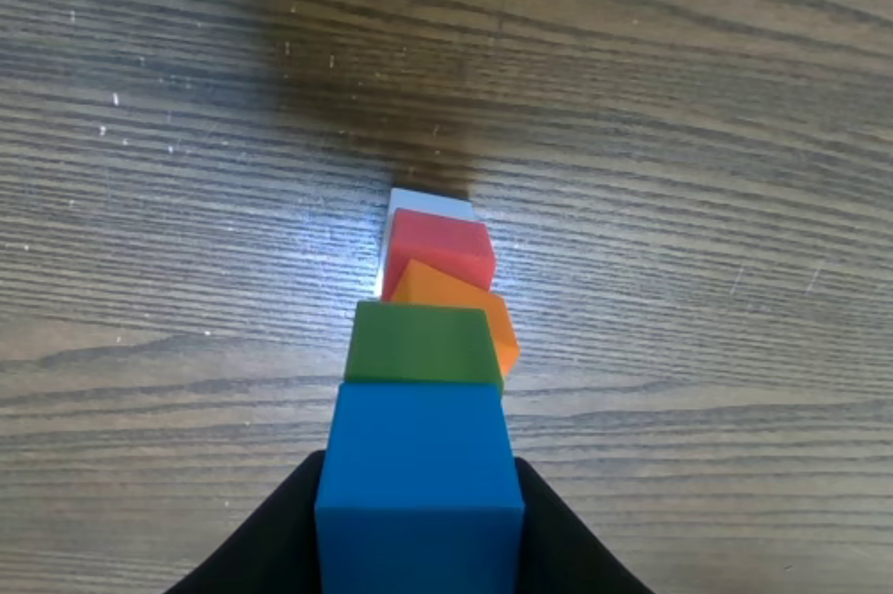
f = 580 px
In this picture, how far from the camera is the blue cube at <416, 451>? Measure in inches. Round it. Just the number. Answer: 3
